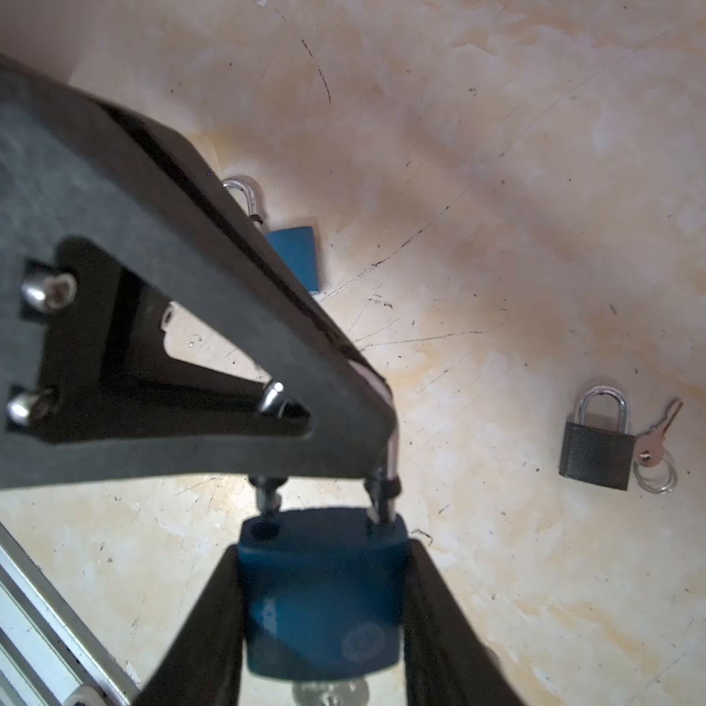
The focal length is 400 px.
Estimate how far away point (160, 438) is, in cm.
7.4
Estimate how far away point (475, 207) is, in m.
0.241
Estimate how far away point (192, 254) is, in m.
0.061
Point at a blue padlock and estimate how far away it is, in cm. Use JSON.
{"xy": [322, 562], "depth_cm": 8.3}
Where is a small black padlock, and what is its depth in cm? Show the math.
Location: (596, 457)
Edges: (591, 483), (609, 386)
Apparent span = √((609 - 591)² + (483 - 386)²) = 99 px
True span ≈ 5.0 cm
Depth = focal length · true span / apparent span = 400 · 5.0 / 99 = 20.2 cm
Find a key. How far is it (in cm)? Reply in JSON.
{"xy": [651, 442], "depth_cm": 21.6}
